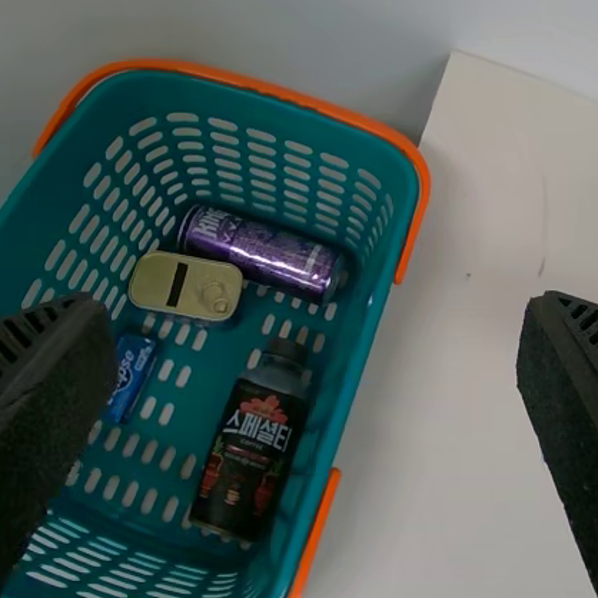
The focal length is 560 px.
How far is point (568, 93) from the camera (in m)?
0.520
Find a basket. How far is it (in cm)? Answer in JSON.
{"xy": [392, 261], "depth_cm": 37.3}
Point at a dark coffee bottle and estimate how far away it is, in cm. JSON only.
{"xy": [251, 441], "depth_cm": 44.6}
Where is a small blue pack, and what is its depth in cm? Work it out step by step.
Position in the image: (129, 374)
Opposite edges: (117, 422), (139, 336)
Apparent size = √((139 - 117)² + (422 - 336)²) = 89 px
Actual size ≈ 7.7 cm
Depth = focal length × actual size / apparent size = 560 × 7.7 / 89 = 48.4 cm
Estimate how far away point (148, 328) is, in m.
0.540
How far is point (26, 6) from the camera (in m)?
0.436
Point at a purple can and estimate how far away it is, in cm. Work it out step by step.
Position in the image: (262, 251)
Opposite edges: (184, 227), (338, 278)
Apparent size = √((338 - 184)² + (278 - 227)²) = 162 px
Actual size ≈ 15.3 cm
Depth = focal length × actual size / apparent size = 560 × 15.3 / 162 = 52.9 cm
